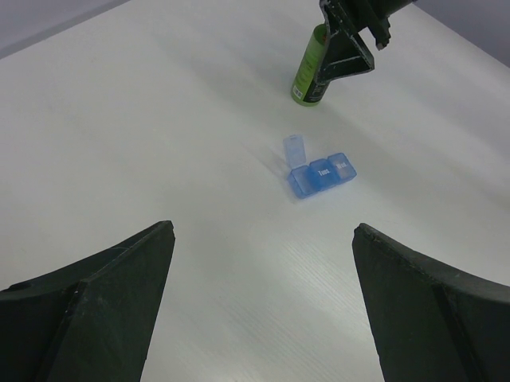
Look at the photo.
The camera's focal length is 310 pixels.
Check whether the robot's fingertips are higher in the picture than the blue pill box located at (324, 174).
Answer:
No
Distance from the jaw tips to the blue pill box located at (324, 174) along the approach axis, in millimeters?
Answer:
About 195mm
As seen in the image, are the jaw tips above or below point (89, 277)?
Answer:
Above
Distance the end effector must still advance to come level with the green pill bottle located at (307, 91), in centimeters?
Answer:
About 31.8cm
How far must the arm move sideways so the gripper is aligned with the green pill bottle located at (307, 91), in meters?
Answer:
0.065m right
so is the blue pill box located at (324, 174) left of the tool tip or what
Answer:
No
